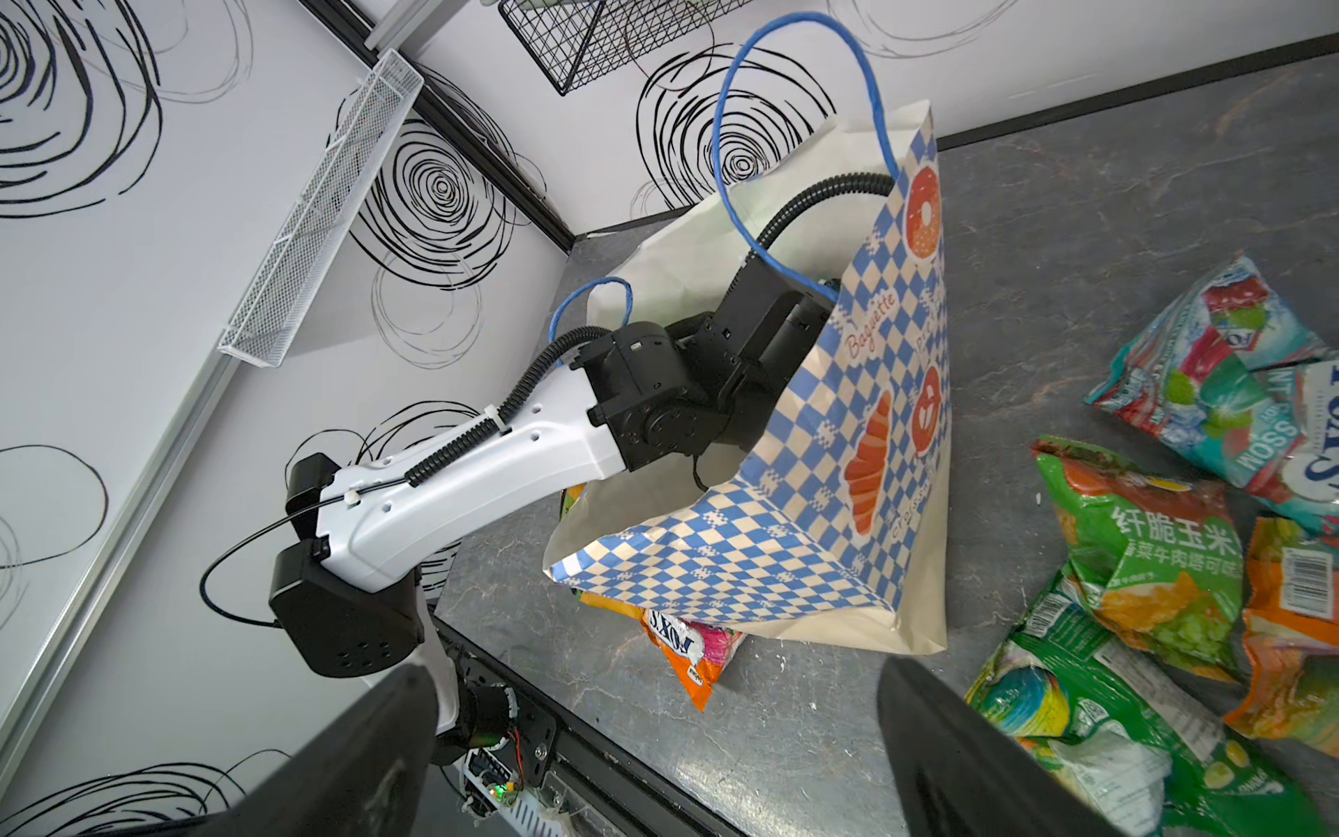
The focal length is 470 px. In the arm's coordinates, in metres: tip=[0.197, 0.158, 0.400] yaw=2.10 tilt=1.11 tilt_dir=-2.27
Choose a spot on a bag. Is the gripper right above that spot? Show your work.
Bag: at (806, 550)
Going straight down, the gripper lands at: (925, 703)
Offset right in the image ≈ 0.003 m
Offset up in the image ≈ 0.052 m
Image right, in the arm's axes = (cos(yaw), sin(yaw)) = (cos(2.10), sin(2.10)) = (-0.505, 0.863)
Image up, in the arm's axes = (-sin(yaw), cos(yaw)) = (-0.863, -0.505)
Move = offset right × image right + offset up × image up = 0.003 × (-0.505, 0.863) + 0.052 × (-0.863, -0.505) = (-0.046, -0.024) m
New position = tip + move = (0.197, 0.158) + (-0.046, -0.024) = (0.151, 0.134) m
Length of the move = √((-0.046)² + (-0.024)²) = 0.052 m
Lined up (within 0.02 m)? 0.052 ≥ 0.02, so no
